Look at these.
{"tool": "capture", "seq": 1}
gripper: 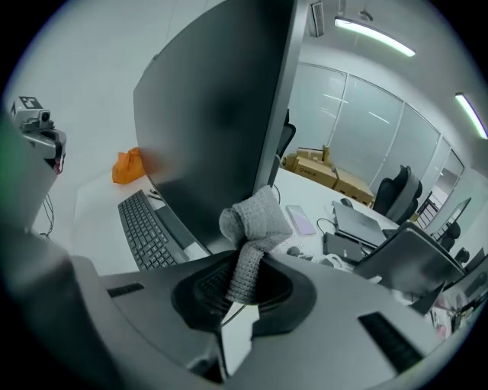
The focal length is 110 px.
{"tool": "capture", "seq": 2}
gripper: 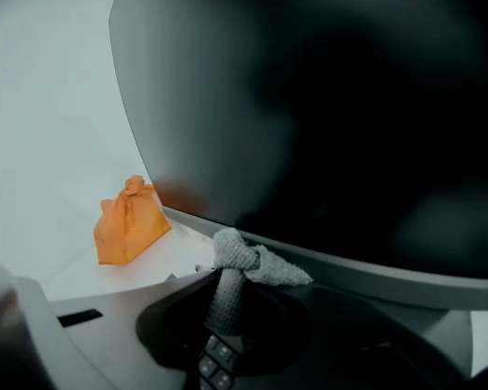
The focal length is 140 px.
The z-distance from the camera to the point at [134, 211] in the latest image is 29.6 cm.
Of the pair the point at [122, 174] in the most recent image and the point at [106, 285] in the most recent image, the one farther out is the point at [122, 174] in the most recent image.
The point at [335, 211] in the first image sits 50.8 cm from the camera.
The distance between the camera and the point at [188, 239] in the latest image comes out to 30.6 cm.
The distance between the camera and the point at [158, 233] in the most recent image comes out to 33.9 cm.
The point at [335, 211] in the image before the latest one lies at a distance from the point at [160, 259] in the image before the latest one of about 74.6 cm.
